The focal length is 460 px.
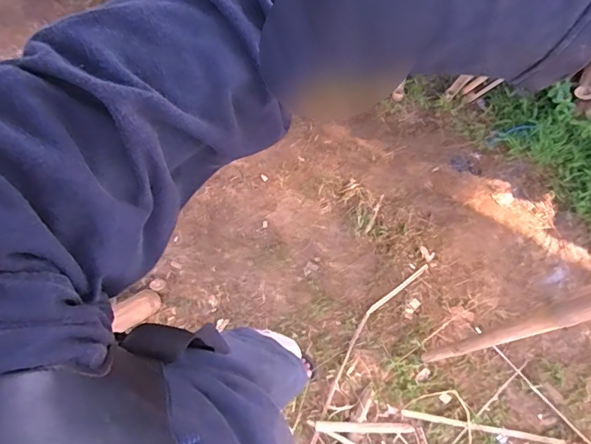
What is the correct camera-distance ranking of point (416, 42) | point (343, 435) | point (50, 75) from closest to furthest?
point (50, 75) < point (416, 42) < point (343, 435)

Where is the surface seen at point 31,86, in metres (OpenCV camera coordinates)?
(-0.109, -0.056, 0.189)

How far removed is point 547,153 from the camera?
1.77 meters

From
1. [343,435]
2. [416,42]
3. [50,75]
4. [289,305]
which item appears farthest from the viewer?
[289,305]

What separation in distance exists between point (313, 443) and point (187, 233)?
0.86 meters

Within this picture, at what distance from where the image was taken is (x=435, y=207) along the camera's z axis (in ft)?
5.77

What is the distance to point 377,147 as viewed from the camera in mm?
1816

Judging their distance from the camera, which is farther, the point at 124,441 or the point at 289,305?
the point at 289,305

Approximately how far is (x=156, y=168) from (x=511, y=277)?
65.89 inches

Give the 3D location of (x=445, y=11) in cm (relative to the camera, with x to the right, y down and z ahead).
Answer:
(8.3, -11.6, 25.1)

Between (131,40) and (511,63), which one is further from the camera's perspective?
(511,63)

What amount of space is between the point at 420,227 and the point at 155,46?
5.282 ft

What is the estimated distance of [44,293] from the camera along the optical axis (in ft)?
0.60

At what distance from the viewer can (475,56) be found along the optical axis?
0.29 m

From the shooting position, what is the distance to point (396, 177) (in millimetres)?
1781

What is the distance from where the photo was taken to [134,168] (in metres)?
0.21

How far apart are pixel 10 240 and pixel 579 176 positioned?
2007 mm

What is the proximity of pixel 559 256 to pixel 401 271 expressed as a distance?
0.58 metres

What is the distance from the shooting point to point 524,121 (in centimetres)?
183.0

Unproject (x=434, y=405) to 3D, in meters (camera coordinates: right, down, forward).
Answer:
(0.451, 0.595, 1.481)

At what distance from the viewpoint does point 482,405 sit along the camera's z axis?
1481 millimetres

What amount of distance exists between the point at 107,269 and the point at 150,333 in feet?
0.32

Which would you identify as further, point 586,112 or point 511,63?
point 586,112
